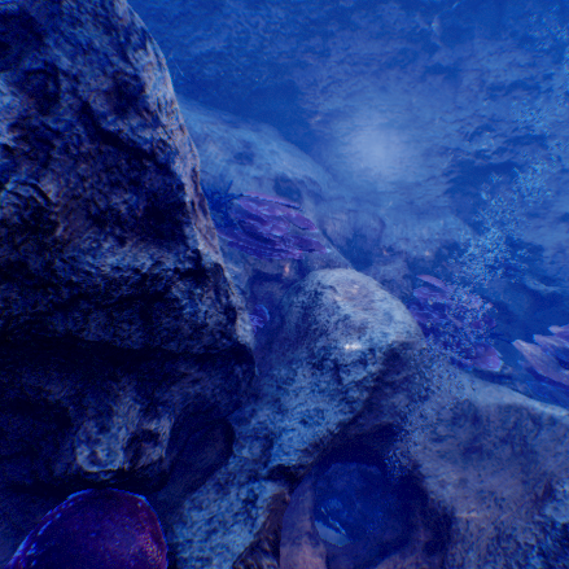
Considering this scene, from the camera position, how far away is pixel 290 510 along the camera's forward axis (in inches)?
184

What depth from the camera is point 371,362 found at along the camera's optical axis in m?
3.73

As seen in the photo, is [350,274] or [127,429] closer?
[127,429]

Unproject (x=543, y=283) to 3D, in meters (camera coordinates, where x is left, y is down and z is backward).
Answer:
(-4.51, -0.02, -6.76)

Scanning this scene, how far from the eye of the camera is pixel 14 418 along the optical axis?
114 inches

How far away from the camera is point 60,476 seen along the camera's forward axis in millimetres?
2855

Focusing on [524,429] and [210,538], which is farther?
[524,429]

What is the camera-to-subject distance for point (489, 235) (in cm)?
715

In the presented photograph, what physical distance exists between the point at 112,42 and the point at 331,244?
4.24 metres

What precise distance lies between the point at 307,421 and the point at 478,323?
3104 millimetres

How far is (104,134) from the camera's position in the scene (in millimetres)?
2673

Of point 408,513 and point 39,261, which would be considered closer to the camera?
point 39,261

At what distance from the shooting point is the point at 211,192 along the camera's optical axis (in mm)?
5726

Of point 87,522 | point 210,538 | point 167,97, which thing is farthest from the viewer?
point 167,97

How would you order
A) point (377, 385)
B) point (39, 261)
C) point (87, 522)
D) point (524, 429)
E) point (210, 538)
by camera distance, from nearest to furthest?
point (39, 261) → point (87, 522) → point (210, 538) → point (377, 385) → point (524, 429)

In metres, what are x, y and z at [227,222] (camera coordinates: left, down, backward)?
(0.72, -0.82, -5.65)

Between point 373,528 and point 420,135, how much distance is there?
5.99m

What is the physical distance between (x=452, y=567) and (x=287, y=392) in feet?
6.68

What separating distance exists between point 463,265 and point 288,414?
4.78 meters

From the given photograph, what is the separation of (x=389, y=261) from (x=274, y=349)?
2805 mm

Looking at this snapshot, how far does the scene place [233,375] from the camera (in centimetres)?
364

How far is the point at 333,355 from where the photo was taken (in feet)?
12.4

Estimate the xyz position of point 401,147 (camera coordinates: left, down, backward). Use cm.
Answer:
(-206, -238, -707)
